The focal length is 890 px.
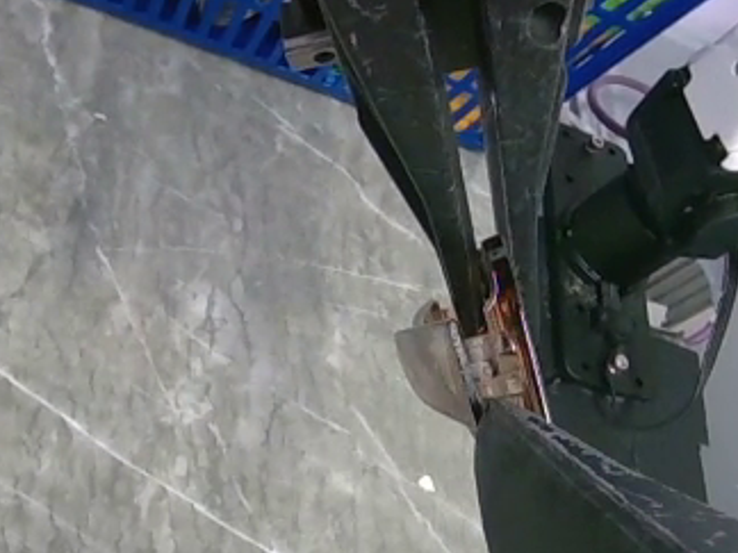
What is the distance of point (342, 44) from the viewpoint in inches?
7.17

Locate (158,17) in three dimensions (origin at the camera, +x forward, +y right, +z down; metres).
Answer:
(0.509, -0.122, -0.150)

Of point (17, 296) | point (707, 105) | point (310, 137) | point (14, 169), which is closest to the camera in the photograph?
point (17, 296)

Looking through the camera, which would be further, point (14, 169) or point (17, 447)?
point (14, 169)

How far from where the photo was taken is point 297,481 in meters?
0.435

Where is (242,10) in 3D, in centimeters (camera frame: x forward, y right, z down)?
(50.1, -7.2, -14.9)

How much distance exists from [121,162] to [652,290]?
35.7 centimetres

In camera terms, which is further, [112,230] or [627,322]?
[627,322]

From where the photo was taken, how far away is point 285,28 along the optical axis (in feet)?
0.778

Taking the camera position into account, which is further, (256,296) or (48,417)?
(256,296)

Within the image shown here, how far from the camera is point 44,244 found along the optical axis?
0.427 meters

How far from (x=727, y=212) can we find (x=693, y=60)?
0.082 m

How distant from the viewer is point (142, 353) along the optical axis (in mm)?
425

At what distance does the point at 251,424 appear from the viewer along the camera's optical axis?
1.434 ft

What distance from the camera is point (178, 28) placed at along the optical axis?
1.692 ft

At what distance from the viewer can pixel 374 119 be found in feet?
0.642

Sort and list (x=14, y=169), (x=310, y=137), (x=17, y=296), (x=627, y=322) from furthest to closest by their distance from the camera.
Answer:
1. (x=627, y=322)
2. (x=310, y=137)
3. (x=14, y=169)
4. (x=17, y=296)

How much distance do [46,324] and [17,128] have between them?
4.44 inches

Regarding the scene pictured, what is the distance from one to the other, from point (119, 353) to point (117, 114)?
14.4 cm

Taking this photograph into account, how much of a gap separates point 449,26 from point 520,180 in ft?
0.118

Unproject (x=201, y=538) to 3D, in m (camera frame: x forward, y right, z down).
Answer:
(0.398, -0.077, 0.120)

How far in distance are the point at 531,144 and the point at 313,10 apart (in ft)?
0.237

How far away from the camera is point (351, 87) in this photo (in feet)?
0.637
